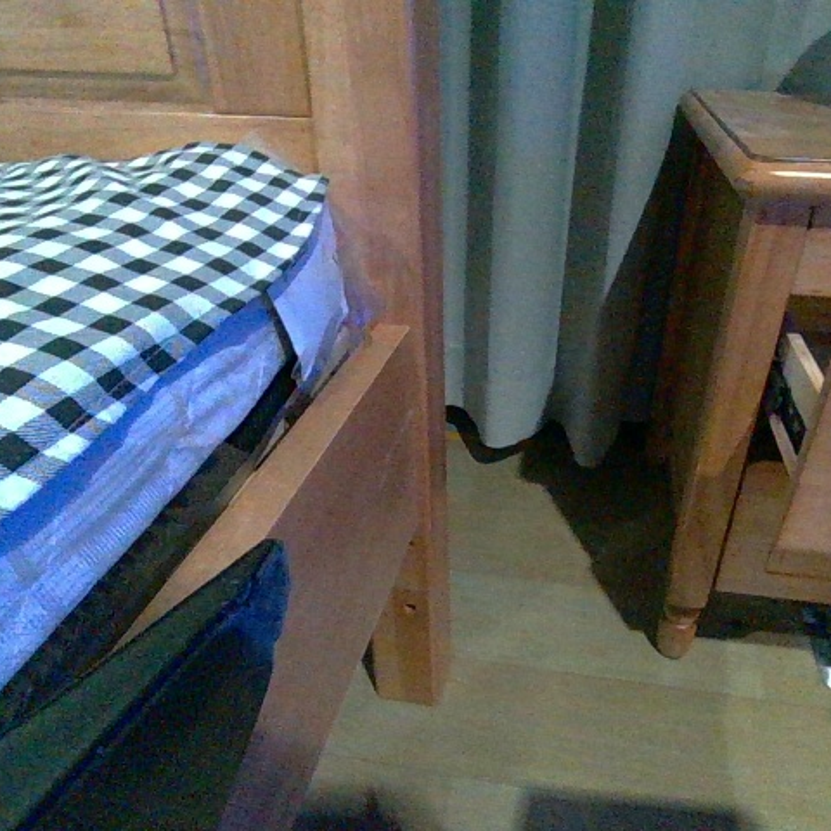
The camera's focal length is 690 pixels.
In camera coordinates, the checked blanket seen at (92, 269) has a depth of 0.252 m.
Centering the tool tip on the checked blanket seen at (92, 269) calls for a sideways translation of 0.158 m to the left.
